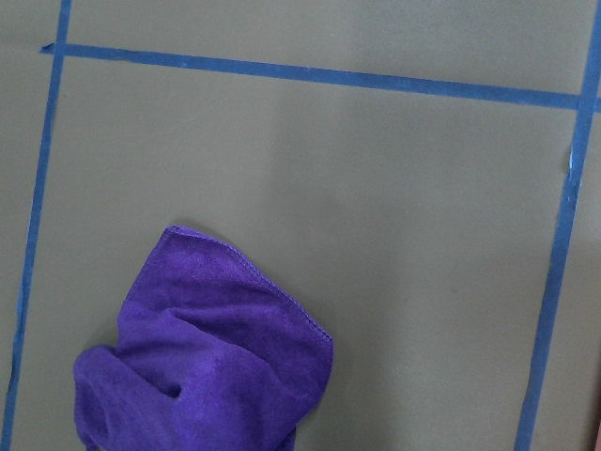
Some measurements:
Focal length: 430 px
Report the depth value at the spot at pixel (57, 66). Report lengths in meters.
~0.360 m
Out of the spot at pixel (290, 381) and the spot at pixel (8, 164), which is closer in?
the spot at pixel (290, 381)
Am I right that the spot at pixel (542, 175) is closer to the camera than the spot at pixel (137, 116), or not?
yep
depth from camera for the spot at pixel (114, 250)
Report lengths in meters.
~0.352 m
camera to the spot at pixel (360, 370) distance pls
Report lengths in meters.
~0.317 m
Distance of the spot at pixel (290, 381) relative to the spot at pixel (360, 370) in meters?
~0.051 m
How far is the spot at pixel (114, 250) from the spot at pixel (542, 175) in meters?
~0.324 m
